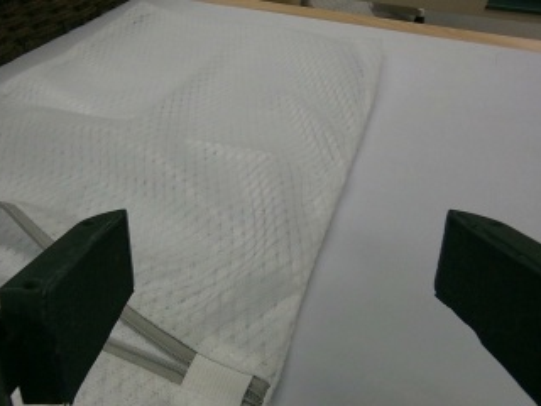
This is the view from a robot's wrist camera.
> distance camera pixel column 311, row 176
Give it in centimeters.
21.6
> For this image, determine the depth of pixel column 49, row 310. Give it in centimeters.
5.9
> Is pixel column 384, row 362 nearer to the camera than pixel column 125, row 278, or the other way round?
pixel column 125, row 278
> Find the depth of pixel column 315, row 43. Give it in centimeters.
34.2
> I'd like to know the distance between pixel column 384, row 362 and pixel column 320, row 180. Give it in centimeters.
10.4
